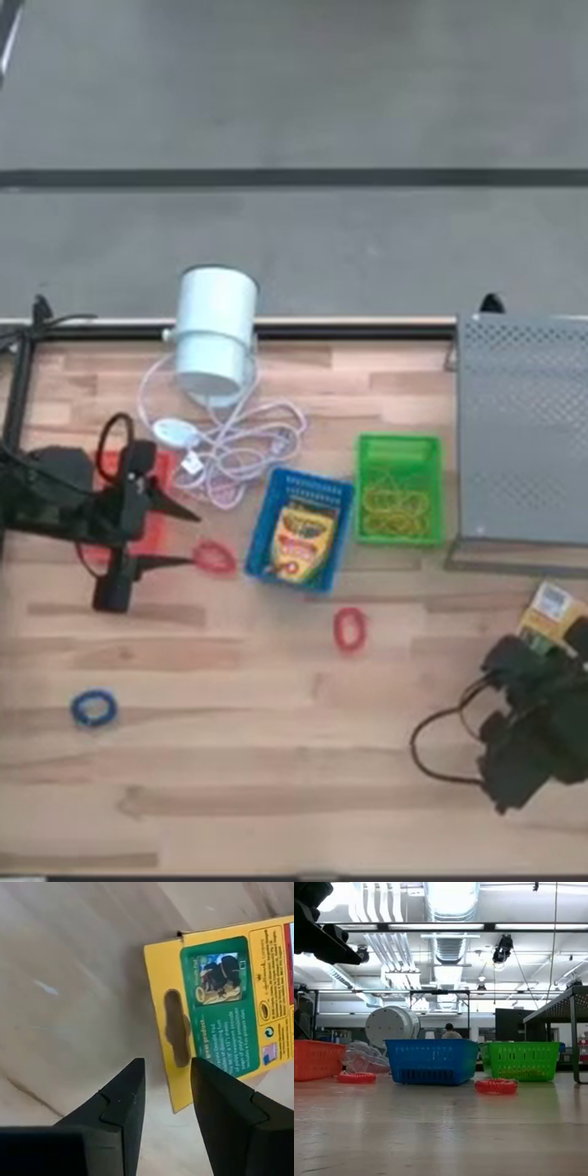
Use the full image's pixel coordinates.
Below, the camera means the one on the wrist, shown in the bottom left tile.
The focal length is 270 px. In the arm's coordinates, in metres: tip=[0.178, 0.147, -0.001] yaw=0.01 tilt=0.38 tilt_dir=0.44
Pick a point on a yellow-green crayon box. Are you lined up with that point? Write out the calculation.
Yellow-green crayon box: pixel (257, 996)
Going straight down, the gripper lands at: (173, 1071)
Error right in the image: about 0.042 m
Error up in the image: about 0.030 m
Image right, in the arm's axes = (cos(yaw), sin(yaw)) = (cos(0.01), sin(0.01)) = (1.000, 0.010)
Image up, in the arm's axes = (-sin(yaw), cos(yaw)) = (-0.010, 1.000)
Move = error right * image right + error up * image up = 0.042 * (1.000, 0.010) + 0.030 * (-0.010, 1.000) = (0.042, 0.030) m
Goal = tip + move = (0.178, 0.147) + (0.042, 0.030) = (0.220, 0.177) m
Distance to move = sqrt(0.042^2 + 0.030^2) = 0.052 m
Lined up (within 0.02 m)? 0.052 >= 0.02, so no
